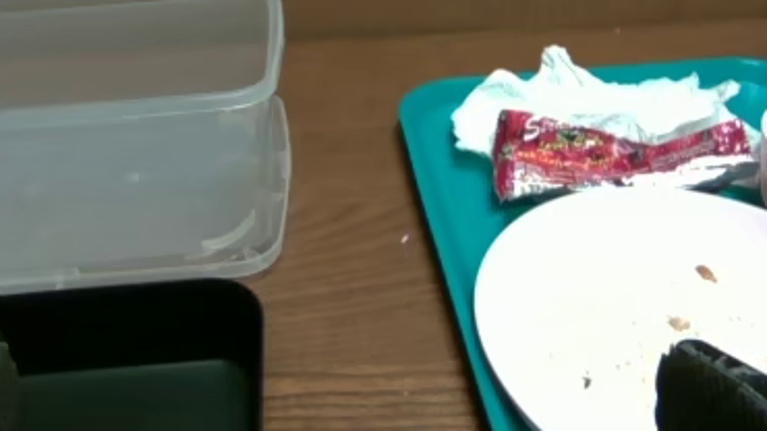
The horizontal direction the black tray at <137, 355> must move in the image to reach the teal tray at <465, 216> is right.
Moving the plate at <625, 270> over to the teal tray at <465, 216> requires a horizontal shift in the frame to the left.
Vertical direction in the photo, the black tray at <137, 355> to the teal tray at <465, 216>: up.
